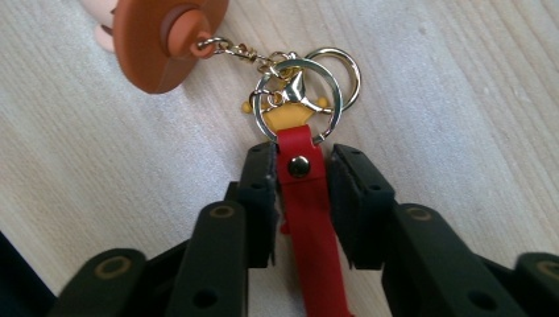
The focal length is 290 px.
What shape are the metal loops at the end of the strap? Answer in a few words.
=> Round rings
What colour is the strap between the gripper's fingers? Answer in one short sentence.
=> The strap is red.
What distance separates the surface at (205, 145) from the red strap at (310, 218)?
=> ~4.9cm
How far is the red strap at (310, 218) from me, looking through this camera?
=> ~9.9cm
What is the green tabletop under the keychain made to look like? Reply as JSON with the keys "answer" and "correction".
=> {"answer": "wood grain", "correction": "The tabletop is not green; it is a pale beige-grey."}
